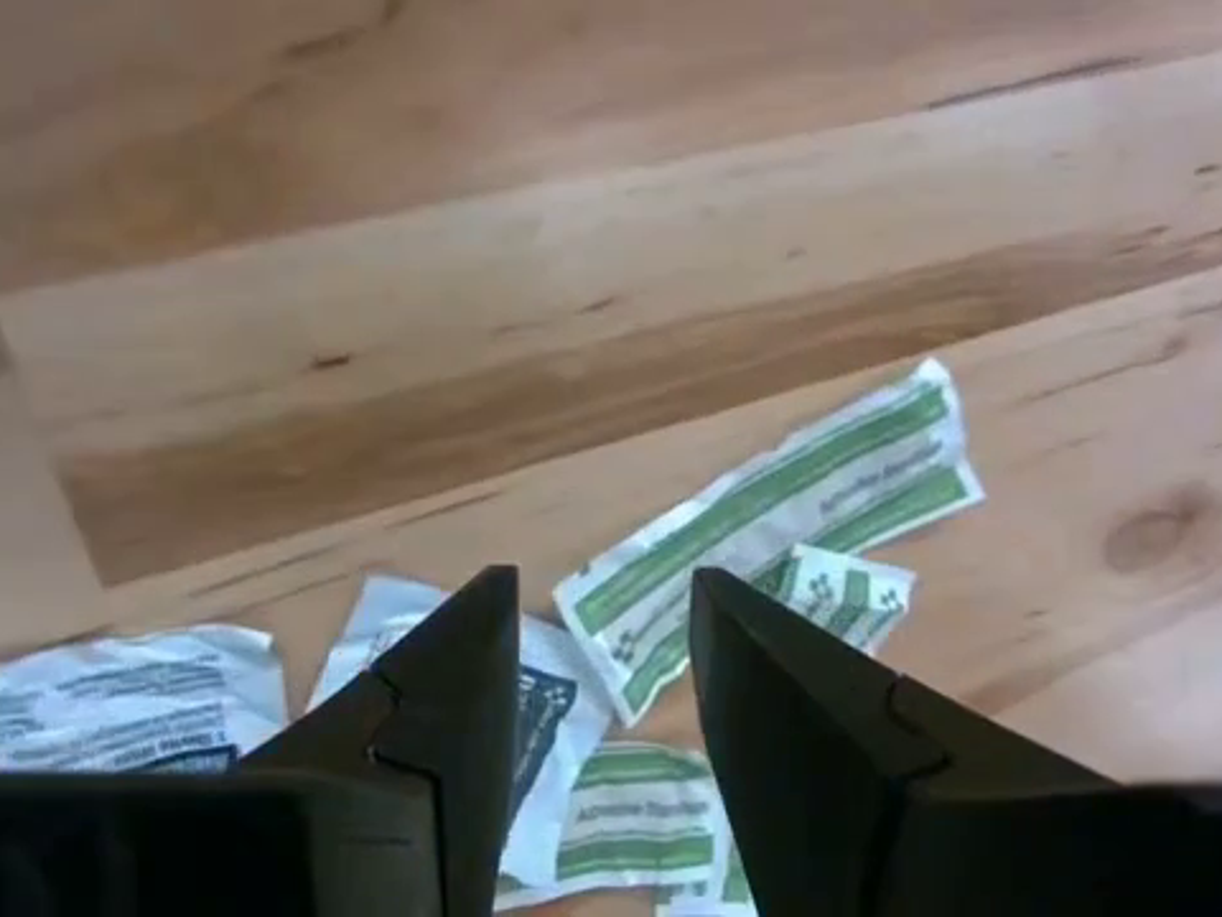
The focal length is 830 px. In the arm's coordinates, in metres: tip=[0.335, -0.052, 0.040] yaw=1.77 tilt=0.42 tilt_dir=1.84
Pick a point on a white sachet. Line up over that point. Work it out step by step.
White sachet: at (161, 701)
Spot straight below the gripper: (509, 525)
Error right in the image ~ -0.056 m
Error up in the image ~ -0.021 m
Image right, in the arm's axes = (cos(yaw), sin(yaw)) = (cos(1.77), sin(1.77)) = (-0.198, 0.980)
Image up, in the arm's axes = (-sin(yaw), cos(yaw)) = (-0.980, -0.198)
Move = error right * image right + error up * image up = -0.056 * (-0.198, 0.980) + (-0.021) * (-0.980, -0.198) = (0.032, -0.051) m
New position = tip + move = (0.335, -0.052) + (0.032, -0.051) = (0.367, -0.103) m
Distance to move = sqrt(0.032**2 + (-0.051)**2) = 0.060 m
Already lined up (within 0.02 m)? 0.060 >= 0.02, so no
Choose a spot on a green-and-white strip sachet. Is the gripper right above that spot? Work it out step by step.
Green-and-white strip sachet: at (869, 472)
Spot straight below the gripper: (509, 525)
Error right in the image ~ 0.074 m
Error up in the image ~ 0.000 m
Image right, in the arm's axes = (cos(yaw), sin(yaw)) = (cos(1.77), sin(1.77)) = (-0.198, 0.980)
Image up, in the arm's axes = (-sin(yaw), cos(yaw)) = (-0.980, -0.198)
Move = error right * image right + error up * image up = 0.074 * (-0.198, 0.980) + 0.000 * (-0.980, -0.198) = (-0.015, 0.073) m
New position = tip + move = (0.335, -0.052) + (-0.015, 0.073) = (0.320, 0.021) m
Distance to move = sqrt((-0.015)**2 + 0.073**2) = 0.075 m
Lined up (within 0.02 m)? 0.075 >= 0.02, so no
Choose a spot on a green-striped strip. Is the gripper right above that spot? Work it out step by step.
Green-striped strip: at (897, 421)
Spot straight below the gripper: (509, 525)
Error right in the image ~ 0.079 m
Error up in the image ~ 0.011 m
Image right, in the arm's axes = (cos(yaw), sin(yaw)) = (cos(1.77), sin(1.77)) = (-0.198, 0.980)
Image up, in the arm's axes = (-sin(yaw), cos(yaw)) = (-0.980, -0.198)
Move = error right * image right + error up * image up = 0.079 * (-0.198, 0.980) + 0.011 * (-0.980, -0.198) = (-0.026, 0.075) m
New position = tip + move = (0.335, -0.052) + (-0.026, 0.075) = (0.309, 0.023) m
Distance to move = sqrt((-0.026)**2 + 0.075**2) = 0.079 m
Lined up (within 0.02 m)? 0.079 >= 0.02, so no
